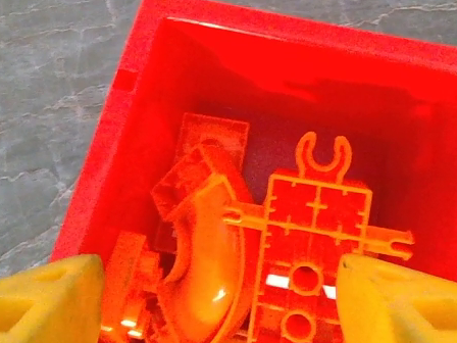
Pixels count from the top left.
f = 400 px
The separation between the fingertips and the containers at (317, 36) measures 8 cm.
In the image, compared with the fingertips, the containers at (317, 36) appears higher.
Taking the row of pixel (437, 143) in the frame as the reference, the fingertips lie below it.
